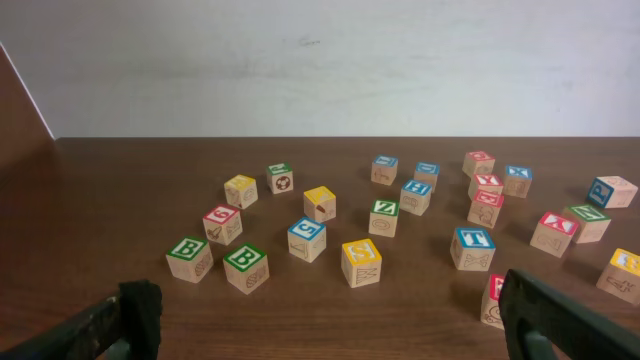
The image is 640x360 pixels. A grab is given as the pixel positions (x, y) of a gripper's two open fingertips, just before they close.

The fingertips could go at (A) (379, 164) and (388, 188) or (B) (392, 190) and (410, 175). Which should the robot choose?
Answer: A

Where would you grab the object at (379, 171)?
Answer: [[368, 171], [402, 179]]

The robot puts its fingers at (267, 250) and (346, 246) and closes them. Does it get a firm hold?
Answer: Yes

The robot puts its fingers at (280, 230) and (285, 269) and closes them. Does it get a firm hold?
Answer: No

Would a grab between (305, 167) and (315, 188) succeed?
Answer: No

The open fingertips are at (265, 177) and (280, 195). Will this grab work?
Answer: Yes

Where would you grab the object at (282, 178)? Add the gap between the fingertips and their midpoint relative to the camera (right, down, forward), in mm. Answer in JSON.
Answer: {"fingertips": [[264, 182], [296, 185]], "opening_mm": 47, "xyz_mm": [-58, 4, 465]}

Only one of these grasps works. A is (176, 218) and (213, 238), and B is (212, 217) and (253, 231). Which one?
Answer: B

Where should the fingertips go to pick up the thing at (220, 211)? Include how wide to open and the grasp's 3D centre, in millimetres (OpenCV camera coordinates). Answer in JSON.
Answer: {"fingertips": [[200, 237], [246, 222]], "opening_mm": 54, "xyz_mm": [-112, 57, 377]}

